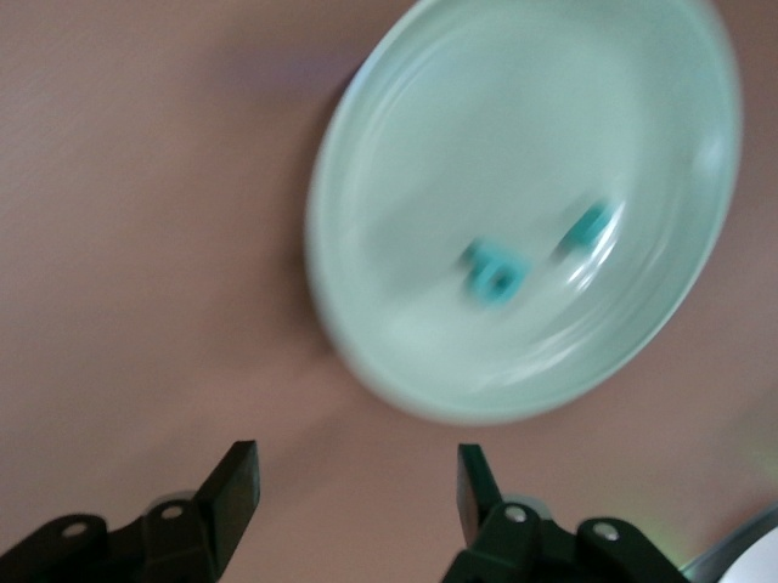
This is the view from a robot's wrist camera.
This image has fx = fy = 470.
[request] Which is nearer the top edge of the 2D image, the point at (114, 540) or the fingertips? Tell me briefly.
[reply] The fingertips are nearer the top of the 2D image than the point at (114, 540).
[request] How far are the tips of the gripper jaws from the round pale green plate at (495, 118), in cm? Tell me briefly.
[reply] It measures 14.6 cm.
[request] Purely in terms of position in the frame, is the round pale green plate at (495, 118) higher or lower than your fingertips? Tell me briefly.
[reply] The round pale green plate at (495, 118) is higher in the frame.
